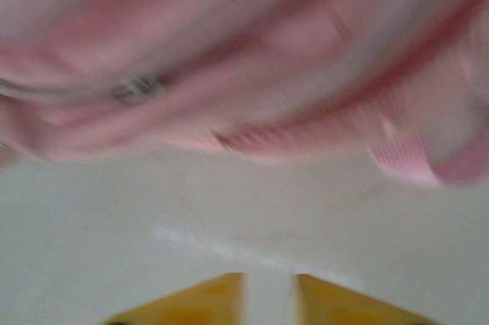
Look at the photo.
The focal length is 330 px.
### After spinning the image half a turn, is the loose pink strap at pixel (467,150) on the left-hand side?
yes

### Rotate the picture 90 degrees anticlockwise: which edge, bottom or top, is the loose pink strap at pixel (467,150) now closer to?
top

